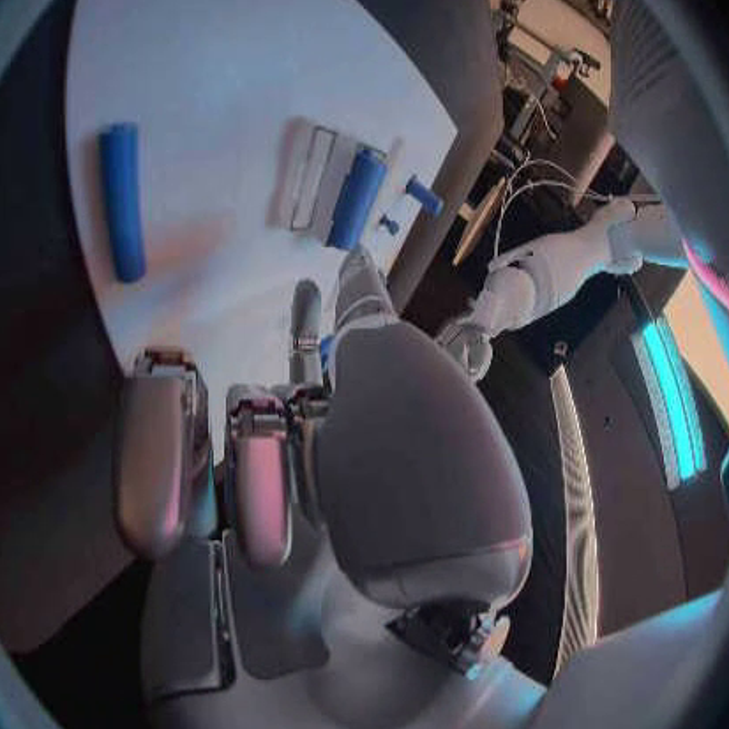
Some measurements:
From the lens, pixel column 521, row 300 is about 14 inches away.
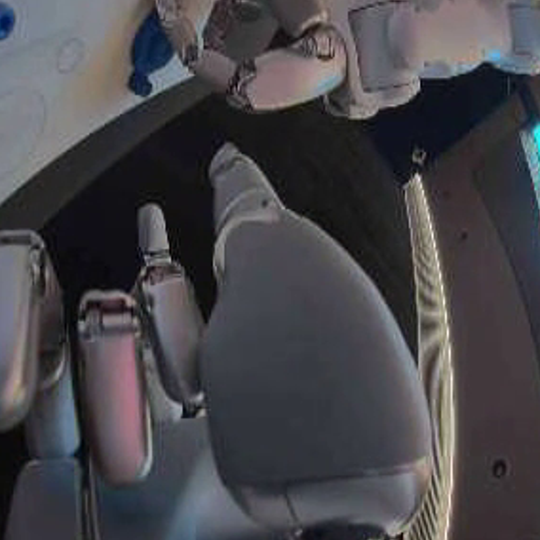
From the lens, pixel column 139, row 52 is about 7 inches away.
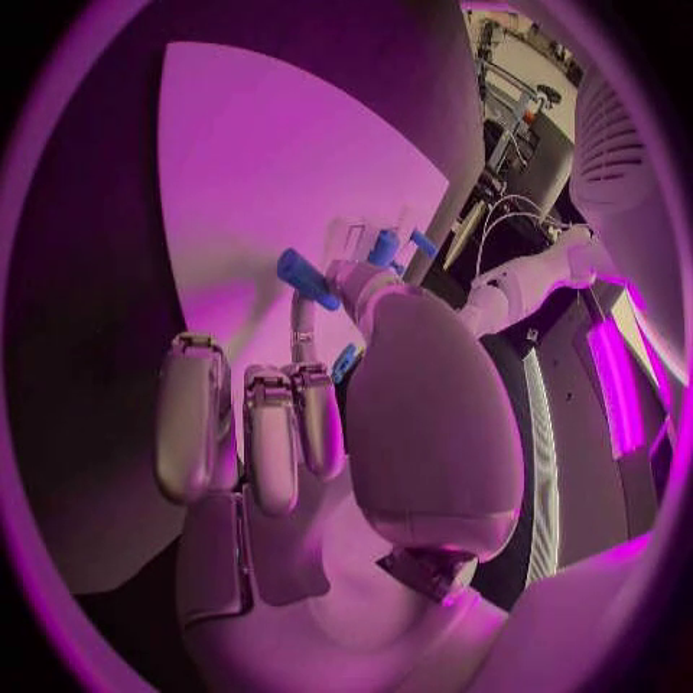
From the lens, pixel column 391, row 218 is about 8 inches away.
